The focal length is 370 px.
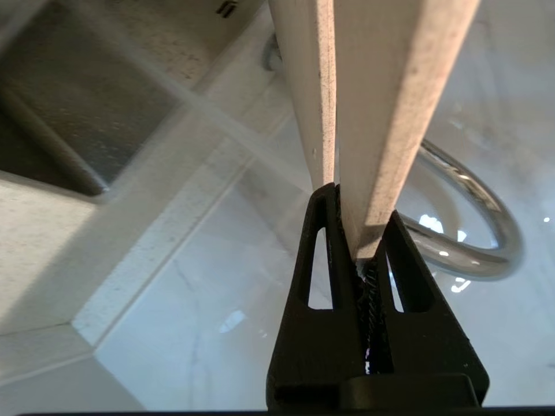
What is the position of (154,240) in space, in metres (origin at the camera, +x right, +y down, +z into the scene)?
(-0.144, 0.038, 0.452)

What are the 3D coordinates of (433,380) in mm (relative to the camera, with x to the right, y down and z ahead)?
(26, 29, 60)

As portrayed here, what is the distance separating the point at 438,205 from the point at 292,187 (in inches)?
6.91

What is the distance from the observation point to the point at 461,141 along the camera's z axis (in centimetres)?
42.4

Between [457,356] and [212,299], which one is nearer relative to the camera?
[457,356]

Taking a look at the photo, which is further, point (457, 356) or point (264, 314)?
point (264, 314)

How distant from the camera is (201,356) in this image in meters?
0.45

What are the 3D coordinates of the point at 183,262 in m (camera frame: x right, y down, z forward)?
(-0.110, 0.064, 0.453)

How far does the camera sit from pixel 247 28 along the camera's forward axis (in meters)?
0.37

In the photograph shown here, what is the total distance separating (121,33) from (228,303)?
12.16 inches

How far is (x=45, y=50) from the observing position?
40.0cm

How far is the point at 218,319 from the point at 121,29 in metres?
0.33

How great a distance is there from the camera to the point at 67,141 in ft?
1.28

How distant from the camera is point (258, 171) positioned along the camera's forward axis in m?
0.45

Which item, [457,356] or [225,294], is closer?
[457,356]

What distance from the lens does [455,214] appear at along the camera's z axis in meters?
0.42

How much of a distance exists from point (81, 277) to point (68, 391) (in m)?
0.11

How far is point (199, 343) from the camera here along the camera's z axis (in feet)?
1.47

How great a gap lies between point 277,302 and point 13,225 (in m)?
0.26

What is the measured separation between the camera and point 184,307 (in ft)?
1.48

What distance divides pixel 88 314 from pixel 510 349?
0.48 meters
